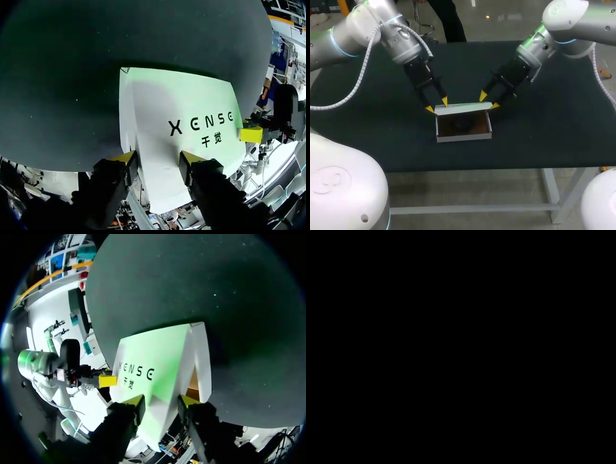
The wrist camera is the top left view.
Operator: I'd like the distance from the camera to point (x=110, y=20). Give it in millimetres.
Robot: About 98 millimetres from the camera.
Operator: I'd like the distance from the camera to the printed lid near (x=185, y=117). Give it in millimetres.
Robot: Somewhere near 147 millimetres.
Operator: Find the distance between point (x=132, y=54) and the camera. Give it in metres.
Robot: I'd estimate 0.133 metres.
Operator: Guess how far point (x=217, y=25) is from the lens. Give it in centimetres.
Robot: It's about 14.4 centimetres away.
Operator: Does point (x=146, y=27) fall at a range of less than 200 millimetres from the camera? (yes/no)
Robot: Yes.
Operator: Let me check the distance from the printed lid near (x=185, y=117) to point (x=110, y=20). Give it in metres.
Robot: They're about 0.160 metres apart.
